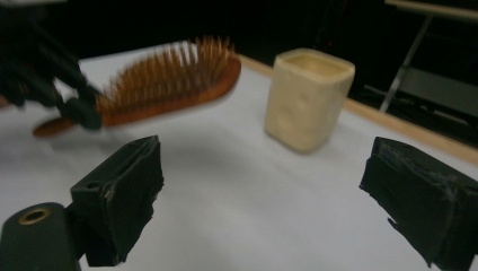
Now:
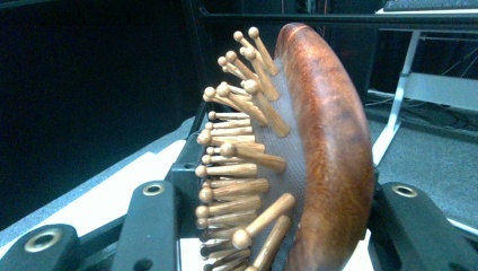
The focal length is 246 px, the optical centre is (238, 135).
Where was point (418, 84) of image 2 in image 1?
[414, 79]
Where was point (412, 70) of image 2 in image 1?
[411, 63]
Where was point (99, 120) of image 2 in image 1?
[122, 37]
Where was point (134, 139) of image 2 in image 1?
hidden
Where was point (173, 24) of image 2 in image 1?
out of view
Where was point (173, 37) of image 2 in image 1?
out of view
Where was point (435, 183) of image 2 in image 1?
hidden
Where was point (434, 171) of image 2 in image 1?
hidden
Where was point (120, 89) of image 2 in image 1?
[147, 14]
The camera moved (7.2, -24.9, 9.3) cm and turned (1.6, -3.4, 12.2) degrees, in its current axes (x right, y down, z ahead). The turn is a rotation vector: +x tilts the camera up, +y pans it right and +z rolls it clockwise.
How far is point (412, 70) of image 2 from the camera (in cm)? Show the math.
In image 1: (411, 63)
Lens distortion: small
With the camera's turn undone = (411, 63) rotated by (-1.6, 3.4, -12.2) degrees = (412, 30)
Shift in y = 30 - 70 = -40 px
Pixels from centre = 30 - 135 = -105 px
Depth = (focal length * move down - pixels from centre * move ahead) / shift = (246 * (-24.9) - (-105) * 9.3) / (-40) = (-6125.4 - (-976.5)) / (-40) = -5148.9 / (-40) = 128.7 cm
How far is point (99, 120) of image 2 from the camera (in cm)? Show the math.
In image 1: (122, 37)
Lens distortion: small
With the camera's turn undone = (122, 37) rotated by (-1.6, 3.4, -12.2) degrees = (124, 72)
Shift in y = 72 - 120 = -48 px
Pixels from centre = 72 - 135 = -63 px
Depth = (focal length * move down - pixels from centre * move ahead) / shift = (246 * (-24.9) - (-63) * 9.3) / (-48) = (-6125.4 - (-585.9)) / (-48) = -5539.5 / (-48) = 115.4 cm
